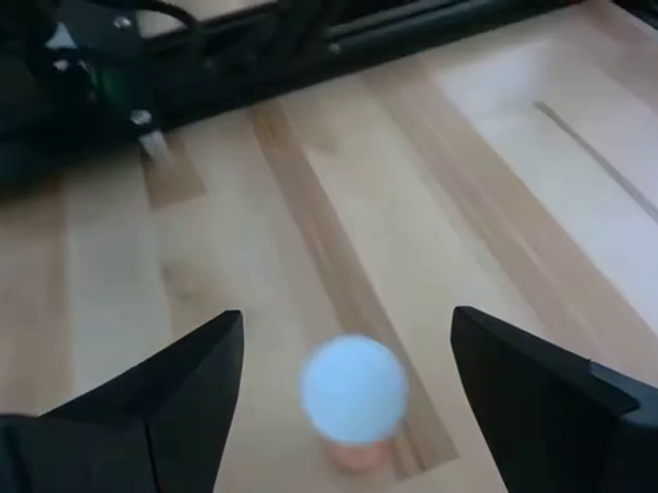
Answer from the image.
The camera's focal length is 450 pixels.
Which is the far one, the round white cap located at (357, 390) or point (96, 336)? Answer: point (96, 336)
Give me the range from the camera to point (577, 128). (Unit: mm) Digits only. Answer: 238
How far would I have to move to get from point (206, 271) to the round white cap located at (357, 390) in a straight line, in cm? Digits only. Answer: 11.7
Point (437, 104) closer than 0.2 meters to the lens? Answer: No.
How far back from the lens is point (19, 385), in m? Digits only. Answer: 0.176
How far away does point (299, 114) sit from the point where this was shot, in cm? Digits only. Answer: 26.0
